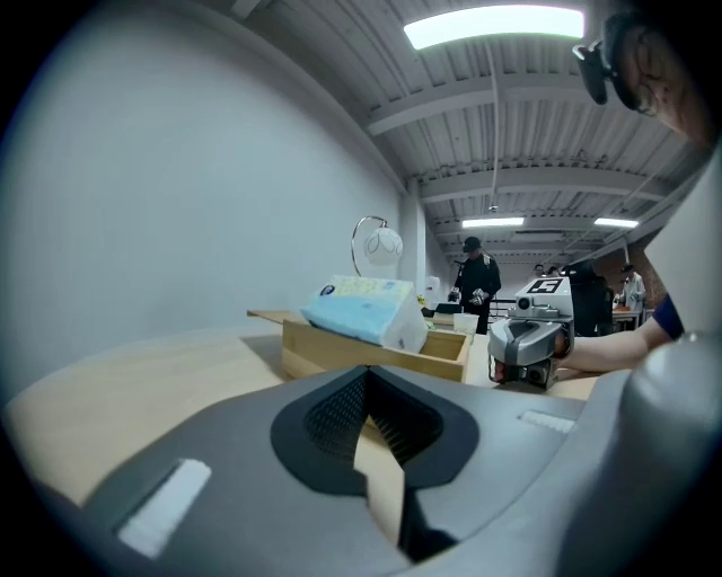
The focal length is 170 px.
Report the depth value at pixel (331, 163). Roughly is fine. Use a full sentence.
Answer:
Seen from the camera, pixel (331, 163) lies at a depth of 131 cm.
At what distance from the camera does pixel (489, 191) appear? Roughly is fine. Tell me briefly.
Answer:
The camera is separated from pixel (489, 191) by 214 cm.
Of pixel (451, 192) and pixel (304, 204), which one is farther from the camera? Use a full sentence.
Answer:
Comparing pixel (304, 204) with pixel (451, 192), the object at greater depth is pixel (451, 192).
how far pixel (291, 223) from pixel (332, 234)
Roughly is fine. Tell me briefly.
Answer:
The distance from pixel (291, 223) to pixel (332, 234) is 38 cm.
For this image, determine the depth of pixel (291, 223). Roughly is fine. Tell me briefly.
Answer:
In camera coordinates, pixel (291, 223) has a depth of 106 cm.
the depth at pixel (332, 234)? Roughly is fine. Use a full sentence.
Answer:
The distance between the camera and pixel (332, 234) comes out to 136 cm.
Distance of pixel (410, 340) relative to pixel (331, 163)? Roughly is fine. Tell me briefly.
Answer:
Between pixel (331, 163) and pixel (410, 340), the distance is 165 cm.
